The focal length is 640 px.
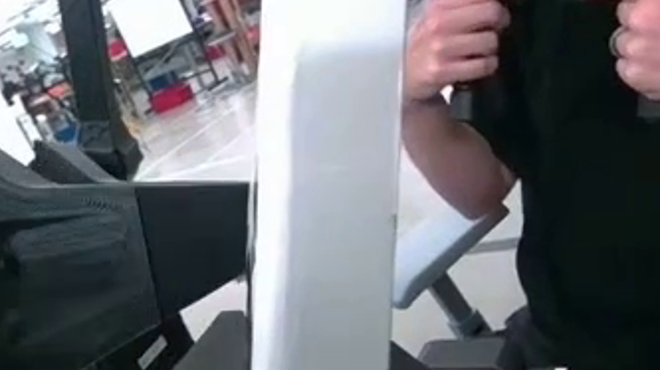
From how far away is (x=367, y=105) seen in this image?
2.67 inches

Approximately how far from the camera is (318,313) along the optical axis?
0.067 m

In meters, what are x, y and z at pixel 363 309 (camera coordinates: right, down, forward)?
(0.003, 0.013, 0.068)

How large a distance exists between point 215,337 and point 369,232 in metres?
0.034

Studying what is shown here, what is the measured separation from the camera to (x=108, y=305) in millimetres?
139

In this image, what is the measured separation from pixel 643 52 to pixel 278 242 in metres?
0.428

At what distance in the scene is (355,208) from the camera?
0.224ft

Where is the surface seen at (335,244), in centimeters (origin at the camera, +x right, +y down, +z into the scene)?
(0.0, 0.6, 6.8)

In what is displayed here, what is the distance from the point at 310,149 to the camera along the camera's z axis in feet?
0.220

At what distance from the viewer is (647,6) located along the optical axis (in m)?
0.432

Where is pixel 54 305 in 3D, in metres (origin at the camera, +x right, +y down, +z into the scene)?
(-0.060, 0.026, 0.132)

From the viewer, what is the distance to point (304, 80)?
0.067 meters

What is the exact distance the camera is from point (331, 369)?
0.218ft

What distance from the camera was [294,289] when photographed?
0.067 meters

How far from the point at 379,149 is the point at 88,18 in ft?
1.955

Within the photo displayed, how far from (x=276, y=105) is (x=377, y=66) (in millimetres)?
11

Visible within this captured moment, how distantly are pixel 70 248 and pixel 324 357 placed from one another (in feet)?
0.295
